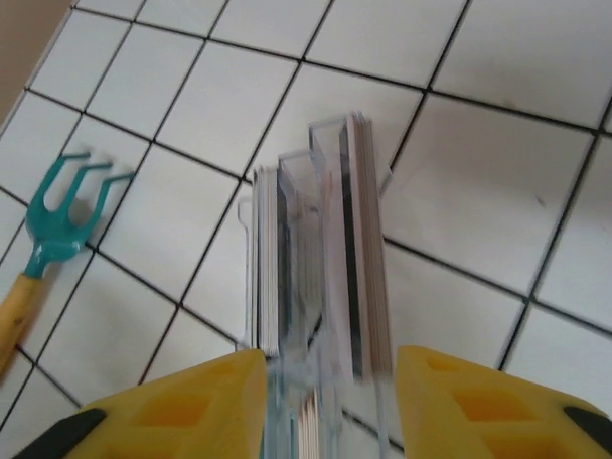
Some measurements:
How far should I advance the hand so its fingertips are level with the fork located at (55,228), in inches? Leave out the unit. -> 8.3
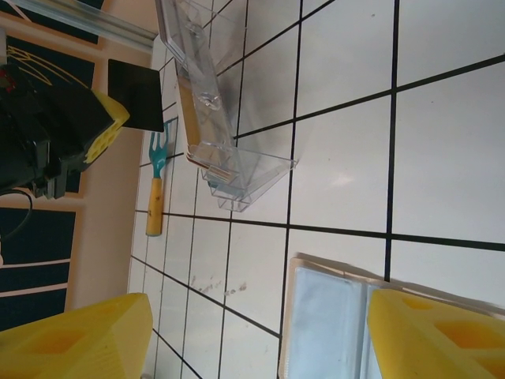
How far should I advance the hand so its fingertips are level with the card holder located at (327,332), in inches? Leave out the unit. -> 3.6
